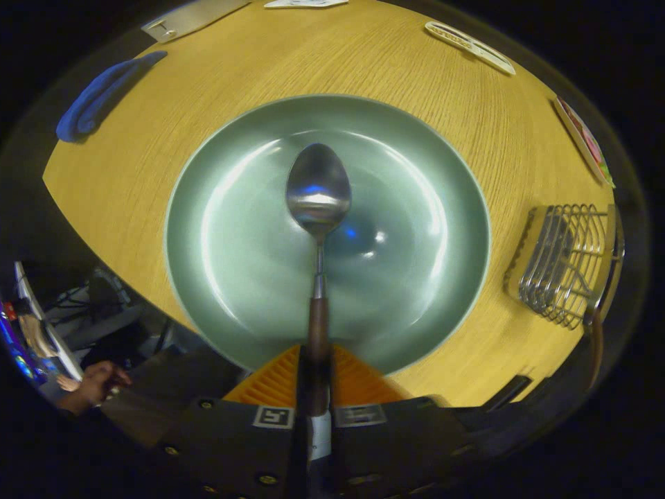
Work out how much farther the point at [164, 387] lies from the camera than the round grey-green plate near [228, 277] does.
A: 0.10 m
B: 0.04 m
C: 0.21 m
A
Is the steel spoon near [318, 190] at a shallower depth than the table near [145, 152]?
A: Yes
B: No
A
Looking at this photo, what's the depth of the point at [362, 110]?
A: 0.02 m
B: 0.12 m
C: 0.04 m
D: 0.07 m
B
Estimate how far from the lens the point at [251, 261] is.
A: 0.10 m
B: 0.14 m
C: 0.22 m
B
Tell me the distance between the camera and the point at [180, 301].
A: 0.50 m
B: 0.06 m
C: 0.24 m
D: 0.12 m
D
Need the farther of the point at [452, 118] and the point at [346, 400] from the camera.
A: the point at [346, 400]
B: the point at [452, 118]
B
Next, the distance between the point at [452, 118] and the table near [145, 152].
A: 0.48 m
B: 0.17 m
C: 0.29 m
C
